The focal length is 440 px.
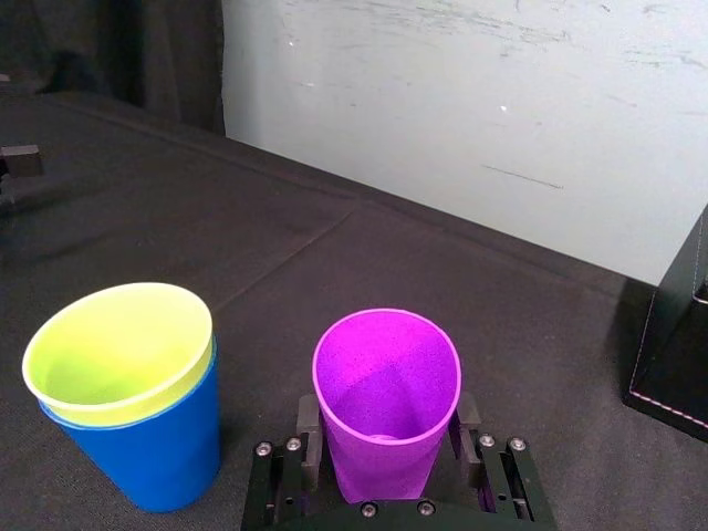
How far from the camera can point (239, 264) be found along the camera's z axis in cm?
35.6

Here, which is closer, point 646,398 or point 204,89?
point 646,398

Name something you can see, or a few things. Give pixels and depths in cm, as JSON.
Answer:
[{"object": "purple cup", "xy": [385, 404], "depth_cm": 21.0}]

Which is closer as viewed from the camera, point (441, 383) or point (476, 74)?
point (441, 383)

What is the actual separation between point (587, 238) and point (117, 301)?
2.049ft

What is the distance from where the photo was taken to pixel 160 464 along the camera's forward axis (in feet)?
0.555

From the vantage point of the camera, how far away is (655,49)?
48.8cm

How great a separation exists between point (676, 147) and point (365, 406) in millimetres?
532

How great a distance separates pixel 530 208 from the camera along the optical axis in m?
0.658

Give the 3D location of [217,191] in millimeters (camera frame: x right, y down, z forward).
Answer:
(-147, -84, 453)

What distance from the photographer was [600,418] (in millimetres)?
257

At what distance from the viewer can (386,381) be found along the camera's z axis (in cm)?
20.2

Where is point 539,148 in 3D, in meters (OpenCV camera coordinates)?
(0.255, -0.174, 0.611)

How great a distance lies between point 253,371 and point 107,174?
0.334 metres

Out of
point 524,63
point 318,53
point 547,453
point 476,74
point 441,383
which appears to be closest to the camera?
point 441,383

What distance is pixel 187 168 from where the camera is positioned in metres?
0.492

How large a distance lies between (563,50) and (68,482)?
2.103ft

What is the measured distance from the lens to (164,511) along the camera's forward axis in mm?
199
